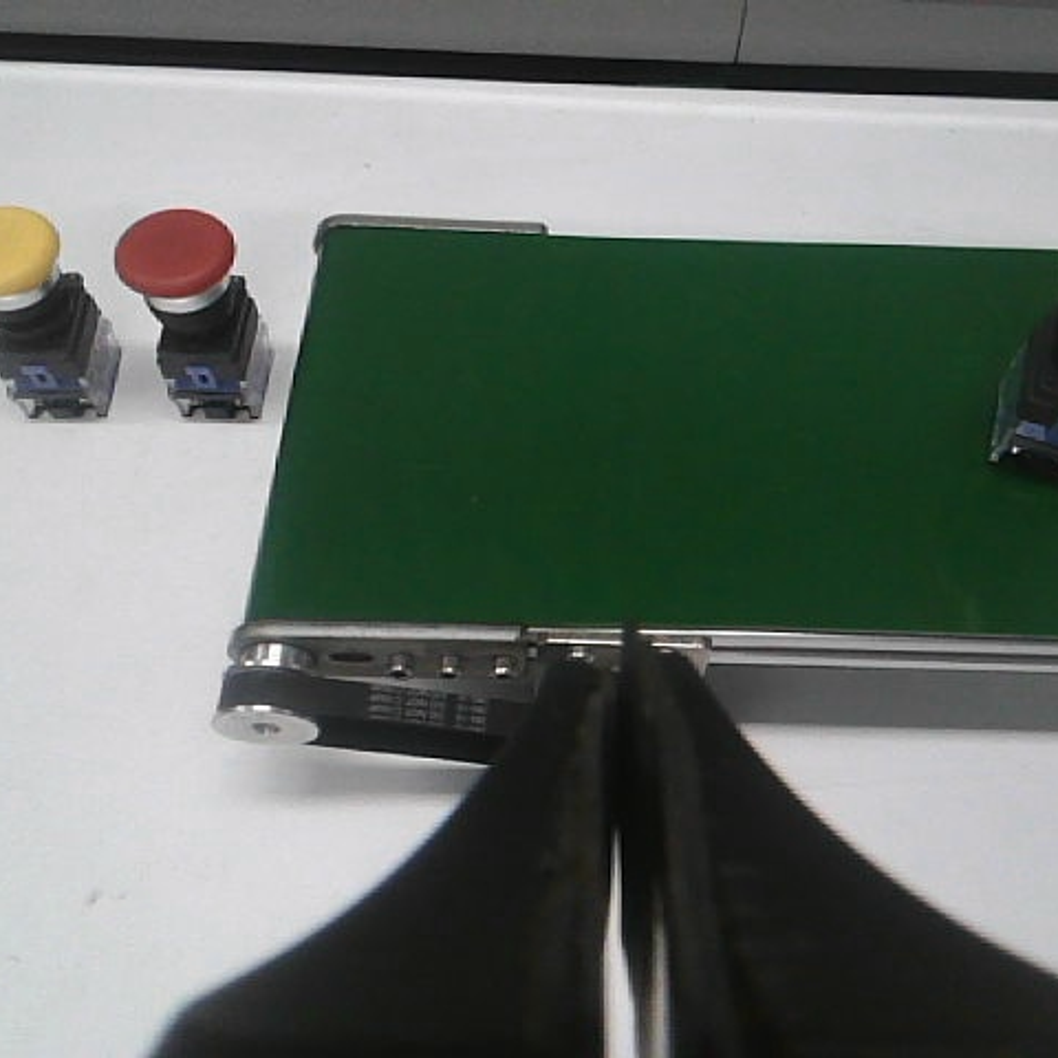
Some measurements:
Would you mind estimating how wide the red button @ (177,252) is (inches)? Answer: My estimate is 1.5 in.
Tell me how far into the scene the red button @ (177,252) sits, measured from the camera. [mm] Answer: It's roughly 360 mm from the lens.
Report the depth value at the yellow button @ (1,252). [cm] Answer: Roughly 35.6 cm from the viewpoint.
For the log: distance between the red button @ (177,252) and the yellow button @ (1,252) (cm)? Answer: It comes to 5.5 cm.
